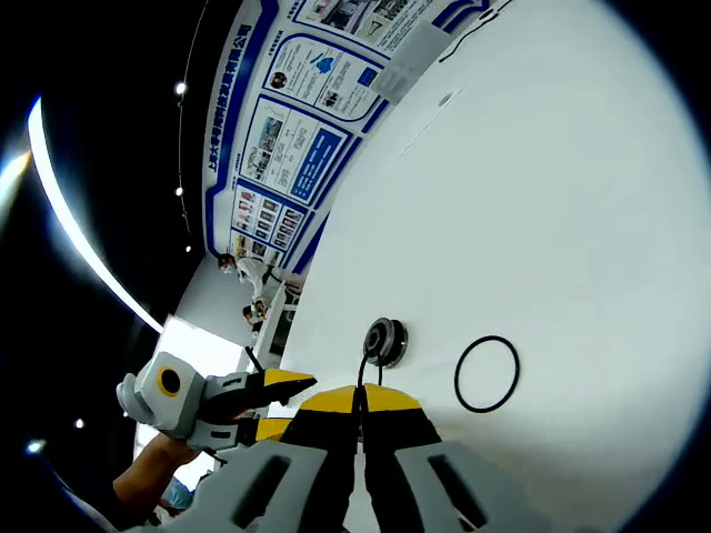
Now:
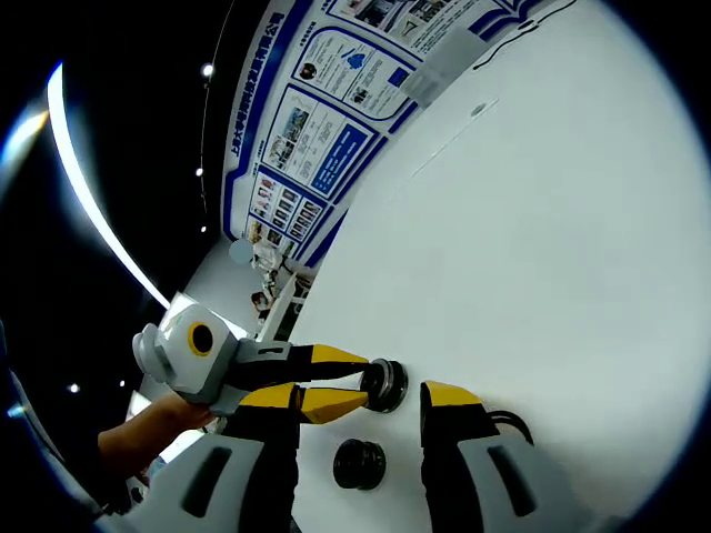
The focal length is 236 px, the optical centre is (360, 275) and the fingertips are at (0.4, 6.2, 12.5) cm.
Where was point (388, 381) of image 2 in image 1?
[390, 337]
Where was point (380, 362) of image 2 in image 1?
[382, 321]
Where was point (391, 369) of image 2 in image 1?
[392, 326]
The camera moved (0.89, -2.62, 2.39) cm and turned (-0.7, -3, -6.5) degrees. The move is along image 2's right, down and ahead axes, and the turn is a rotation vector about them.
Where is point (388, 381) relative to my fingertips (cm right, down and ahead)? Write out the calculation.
In image 1: (390, 337)
Lens distortion: too large to triangulate
Depth by eye: about 15.4 cm
Right of the camera: about 2.0 cm
Down from the camera: about 7.6 cm
From the fingertips = (right, down, depth) - fingertips = (2.0, 7.6, 15.4) - (0.4, 6.2, 12.5) = (1.6, 1.4, 2.9) cm
Between the fingers? no
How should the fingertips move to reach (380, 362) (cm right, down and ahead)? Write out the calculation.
In image 1: (382, 321)
Lens distortion: too large to triangulate
Depth by eye: about 17.2 cm
Right of the camera: about 1.6 cm
Down from the camera: about 6.7 cm
From the fingertips = (right, down, depth) - fingertips = (1.6, 6.7, 17.2) - (0.4, 6.2, 12.5) = (1.2, 0.5, 4.7) cm
Between the fingers? no
